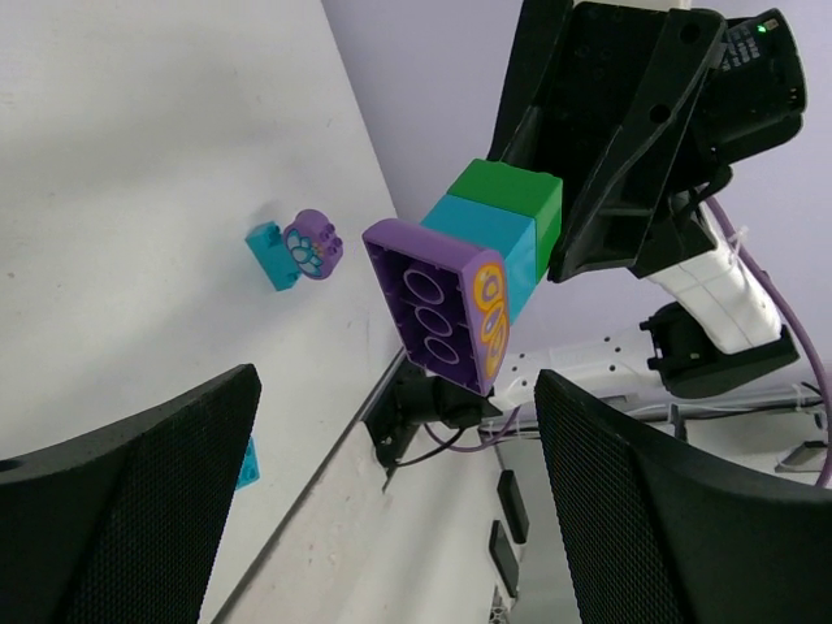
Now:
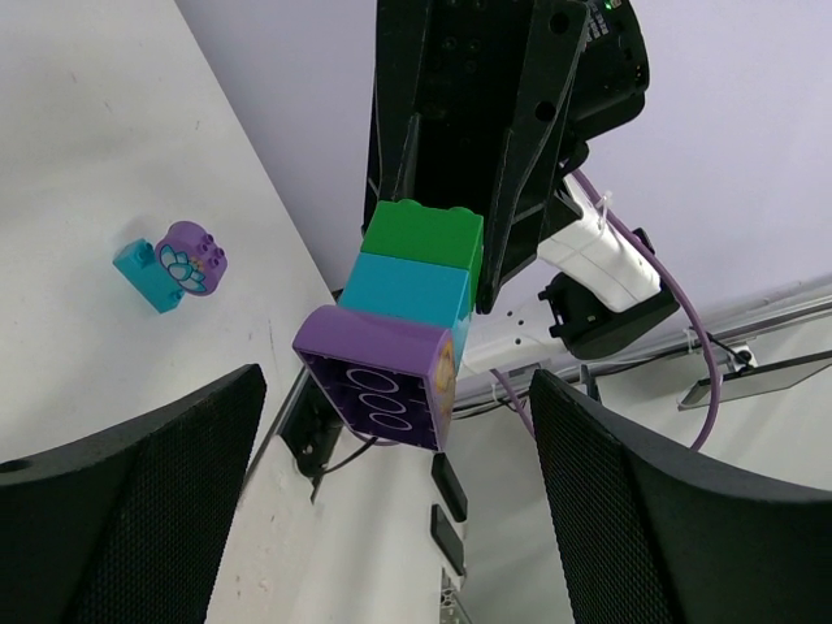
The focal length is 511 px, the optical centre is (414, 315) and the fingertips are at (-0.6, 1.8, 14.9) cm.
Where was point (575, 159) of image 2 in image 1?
[714, 184]
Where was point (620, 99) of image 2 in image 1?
[771, 122]
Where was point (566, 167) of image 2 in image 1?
[704, 191]
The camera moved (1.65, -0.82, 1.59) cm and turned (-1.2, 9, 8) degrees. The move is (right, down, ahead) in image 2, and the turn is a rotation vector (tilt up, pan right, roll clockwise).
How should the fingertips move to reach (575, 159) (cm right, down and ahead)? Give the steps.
In image 1: (714, 184)
Lens distortion: small, but the point shifts too little to triangulate reliably
Depth by eye ~ 31.2 cm
Right of the camera = (x - centre x) * depth / focal length = (575 - 414) * 31.2 / 511 = 9.8 cm
Down from the camera = (y - centre y) * depth / focal length = (159 - 315) * 31.2 / 511 = -9.5 cm
Offset = (right, down, depth) - fingertips = (9.8, -9.5, 31.2) - (-0.6, 1.8, 14.9) = (10.4, -11.3, 16.3) cm
Between the fingers? no
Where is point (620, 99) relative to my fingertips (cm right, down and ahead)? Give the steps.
In image 1: (771, 122)
Lens distortion: small, but the point shifts too little to triangulate reliably
Depth by eye ~ 27.9 cm
Right of the camera ~ 11.4 cm
Down from the camera ~ -11.9 cm
Offset = (right, down, depth) - fingertips = (11.4, -11.9, 27.9) - (-0.6, 1.8, 14.9) = (12.0, -13.7, 13.0) cm
Between the fingers? no
